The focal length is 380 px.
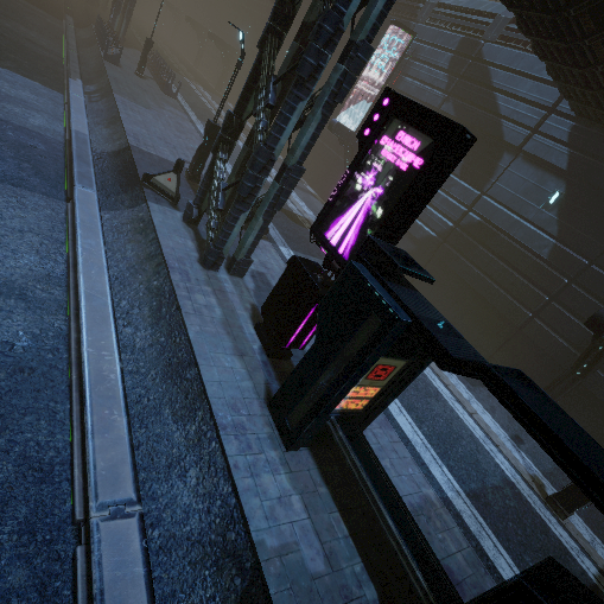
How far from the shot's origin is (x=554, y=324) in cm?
1593

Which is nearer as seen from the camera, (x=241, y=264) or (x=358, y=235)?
(x=358, y=235)

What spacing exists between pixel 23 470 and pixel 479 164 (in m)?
21.9

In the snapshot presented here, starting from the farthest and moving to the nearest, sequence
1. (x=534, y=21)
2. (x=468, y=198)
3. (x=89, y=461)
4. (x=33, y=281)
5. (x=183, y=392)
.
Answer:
1. (x=468, y=198)
2. (x=534, y=21)
3. (x=33, y=281)
4. (x=183, y=392)
5. (x=89, y=461)

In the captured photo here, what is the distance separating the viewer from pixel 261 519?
5683 millimetres

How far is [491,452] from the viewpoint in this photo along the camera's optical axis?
11574 millimetres

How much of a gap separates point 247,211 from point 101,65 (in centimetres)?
2302

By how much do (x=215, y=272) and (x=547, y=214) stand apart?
14880 mm

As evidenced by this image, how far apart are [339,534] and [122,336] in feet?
20.0

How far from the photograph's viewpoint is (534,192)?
700 inches

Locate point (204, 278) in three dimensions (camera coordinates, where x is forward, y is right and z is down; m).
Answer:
(10.49, -2.72, -0.64)

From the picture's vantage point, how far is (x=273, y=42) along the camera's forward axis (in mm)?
10239

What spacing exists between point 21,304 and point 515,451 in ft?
48.0

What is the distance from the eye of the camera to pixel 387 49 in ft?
87.5

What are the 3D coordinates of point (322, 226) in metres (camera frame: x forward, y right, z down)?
(8.78, 0.44, -1.71)

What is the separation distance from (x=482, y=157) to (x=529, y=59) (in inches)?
178

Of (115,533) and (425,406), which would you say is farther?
(425,406)

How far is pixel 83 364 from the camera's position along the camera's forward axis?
658 centimetres

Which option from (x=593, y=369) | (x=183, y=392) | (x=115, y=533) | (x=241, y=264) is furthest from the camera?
(x=593, y=369)

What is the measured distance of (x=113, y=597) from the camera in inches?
167

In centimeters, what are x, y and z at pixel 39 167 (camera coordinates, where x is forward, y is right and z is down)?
(1256, -873, -443)

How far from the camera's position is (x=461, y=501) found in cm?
880

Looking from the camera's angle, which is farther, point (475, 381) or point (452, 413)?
point (475, 381)
